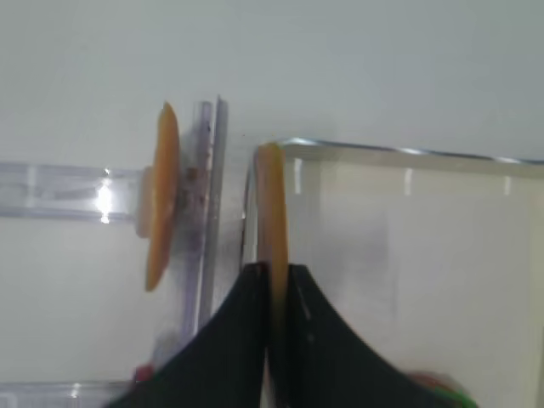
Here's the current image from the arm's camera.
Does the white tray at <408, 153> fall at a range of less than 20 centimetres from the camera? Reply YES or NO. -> NO.
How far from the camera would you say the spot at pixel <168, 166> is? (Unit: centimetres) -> Roughly 17.8 centimetres.
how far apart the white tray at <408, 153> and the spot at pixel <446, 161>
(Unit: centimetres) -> Roughly 3.1 centimetres.
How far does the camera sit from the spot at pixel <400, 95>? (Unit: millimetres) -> Roughly 297 millimetres.
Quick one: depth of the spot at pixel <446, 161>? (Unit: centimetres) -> Roughly 29.5 centimetres.
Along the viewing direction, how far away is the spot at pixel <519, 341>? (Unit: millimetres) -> Roughly 312 millimetres.
